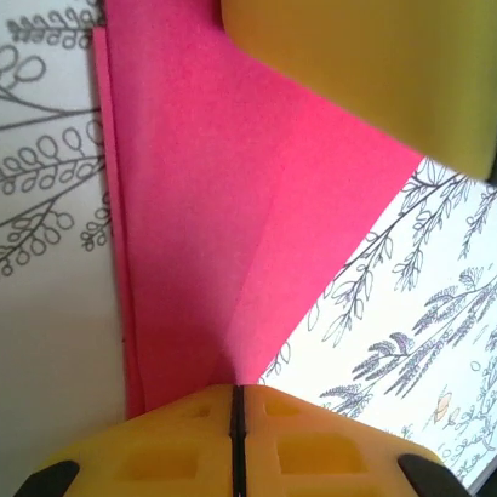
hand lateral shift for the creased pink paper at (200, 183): 0.6 centimetres to the left
